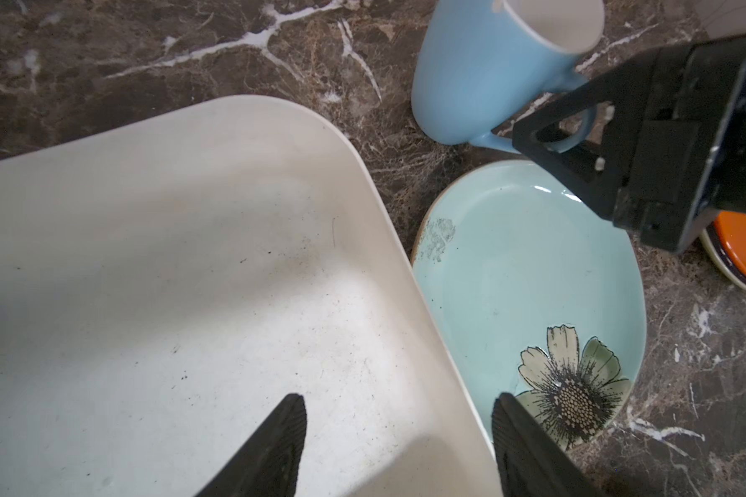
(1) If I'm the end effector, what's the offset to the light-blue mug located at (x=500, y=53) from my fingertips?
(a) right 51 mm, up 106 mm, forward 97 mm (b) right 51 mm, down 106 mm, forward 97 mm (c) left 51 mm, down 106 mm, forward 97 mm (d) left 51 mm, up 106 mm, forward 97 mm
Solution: (a)
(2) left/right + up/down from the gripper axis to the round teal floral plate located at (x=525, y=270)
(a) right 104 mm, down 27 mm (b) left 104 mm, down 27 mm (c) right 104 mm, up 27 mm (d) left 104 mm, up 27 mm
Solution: (a)
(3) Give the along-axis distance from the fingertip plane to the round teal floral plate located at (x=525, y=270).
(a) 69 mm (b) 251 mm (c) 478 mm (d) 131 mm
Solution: (d)
